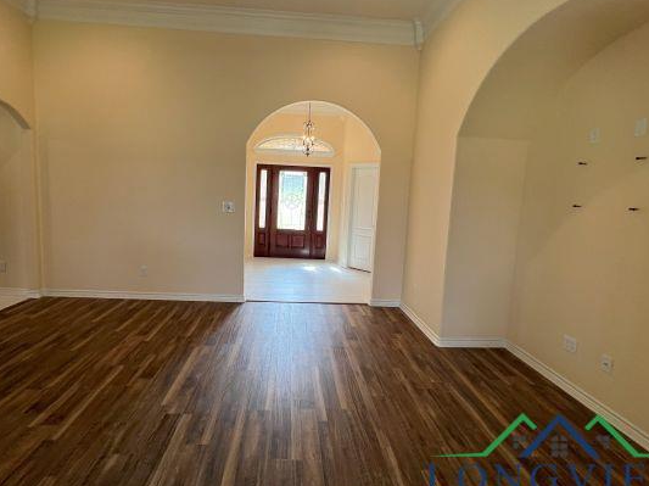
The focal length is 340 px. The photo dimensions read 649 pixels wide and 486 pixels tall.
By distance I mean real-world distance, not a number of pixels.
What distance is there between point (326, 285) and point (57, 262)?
386 cm

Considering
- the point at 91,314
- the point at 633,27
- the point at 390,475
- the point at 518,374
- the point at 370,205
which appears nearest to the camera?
the point at 390,475

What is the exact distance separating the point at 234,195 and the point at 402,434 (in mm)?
3218

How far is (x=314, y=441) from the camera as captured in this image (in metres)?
2.12

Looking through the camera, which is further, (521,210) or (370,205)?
(370,205)

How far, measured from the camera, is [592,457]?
7.15ft

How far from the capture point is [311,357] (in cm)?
318

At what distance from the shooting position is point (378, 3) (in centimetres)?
370

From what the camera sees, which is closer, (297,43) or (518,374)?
(518,374)

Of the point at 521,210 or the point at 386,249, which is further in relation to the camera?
the point at 386,249

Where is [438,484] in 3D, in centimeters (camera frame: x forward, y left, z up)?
(189, -58, -125)

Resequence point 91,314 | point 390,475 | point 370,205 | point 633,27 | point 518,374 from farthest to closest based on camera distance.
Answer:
point 370,205, point 91,314, point 518,374, point 633,27, point 390,475

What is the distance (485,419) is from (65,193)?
5.02 m

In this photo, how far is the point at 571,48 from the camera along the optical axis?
2.58 m

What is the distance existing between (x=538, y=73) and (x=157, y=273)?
4.58 m

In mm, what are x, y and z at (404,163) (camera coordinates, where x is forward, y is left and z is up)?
(4489, -1030, 1044)

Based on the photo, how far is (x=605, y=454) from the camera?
2.22 meters

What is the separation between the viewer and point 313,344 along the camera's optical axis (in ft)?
11.4

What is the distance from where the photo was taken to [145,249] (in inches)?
170

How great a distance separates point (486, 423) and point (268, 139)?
6.75m

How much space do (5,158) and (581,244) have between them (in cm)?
616

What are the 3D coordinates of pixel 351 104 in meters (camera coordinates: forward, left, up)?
(4.25, -0.32, 1.76)

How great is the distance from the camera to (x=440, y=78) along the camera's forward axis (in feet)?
12.2
